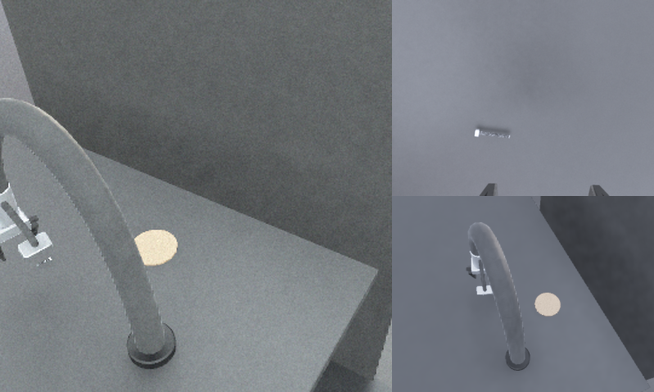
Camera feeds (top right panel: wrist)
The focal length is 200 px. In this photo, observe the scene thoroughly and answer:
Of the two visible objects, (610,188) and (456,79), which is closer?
(456,79)

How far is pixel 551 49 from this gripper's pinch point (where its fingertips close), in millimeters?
105

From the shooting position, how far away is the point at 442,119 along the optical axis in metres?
0.190

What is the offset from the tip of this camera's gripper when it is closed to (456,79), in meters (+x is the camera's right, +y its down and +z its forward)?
(-0.070, -0.075, 0.045)

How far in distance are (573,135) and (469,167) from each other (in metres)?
0.117

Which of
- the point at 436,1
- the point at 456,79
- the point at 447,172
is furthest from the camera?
the point at 447,172

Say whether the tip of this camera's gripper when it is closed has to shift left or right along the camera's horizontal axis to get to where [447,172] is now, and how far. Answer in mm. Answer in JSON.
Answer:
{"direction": "left", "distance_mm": 97}

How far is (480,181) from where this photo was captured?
229mm

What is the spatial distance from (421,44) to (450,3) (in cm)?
4.0

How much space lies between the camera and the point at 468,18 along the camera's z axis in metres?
0.150

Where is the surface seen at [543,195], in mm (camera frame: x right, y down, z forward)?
(25, 117, 241)

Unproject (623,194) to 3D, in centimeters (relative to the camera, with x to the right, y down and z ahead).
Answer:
(12.2, 11.8, 24.3)

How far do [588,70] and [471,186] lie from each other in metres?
0.183

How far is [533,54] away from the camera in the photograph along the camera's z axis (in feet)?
0.535

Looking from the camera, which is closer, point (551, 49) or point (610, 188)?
point (551, 49)

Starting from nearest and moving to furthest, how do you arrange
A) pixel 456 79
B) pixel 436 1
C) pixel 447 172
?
1. pixel 436 1
2. pixel 456 79
3. pixel 447 172

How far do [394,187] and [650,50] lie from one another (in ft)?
0.980

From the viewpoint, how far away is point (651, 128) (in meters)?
0.199

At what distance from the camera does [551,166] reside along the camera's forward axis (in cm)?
22.0

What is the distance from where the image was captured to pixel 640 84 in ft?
0.580

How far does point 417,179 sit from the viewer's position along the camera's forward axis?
0.743 feet

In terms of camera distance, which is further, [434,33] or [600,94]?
[600,94]

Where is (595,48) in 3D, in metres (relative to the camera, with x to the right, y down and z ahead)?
(0.058, -0.040, 0.162)

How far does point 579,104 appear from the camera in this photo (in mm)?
185

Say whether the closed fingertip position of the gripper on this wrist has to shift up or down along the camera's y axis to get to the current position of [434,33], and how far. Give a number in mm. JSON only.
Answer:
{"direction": "up", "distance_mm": 109}

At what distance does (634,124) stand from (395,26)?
0.740 ft

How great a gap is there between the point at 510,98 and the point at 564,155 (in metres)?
0.089
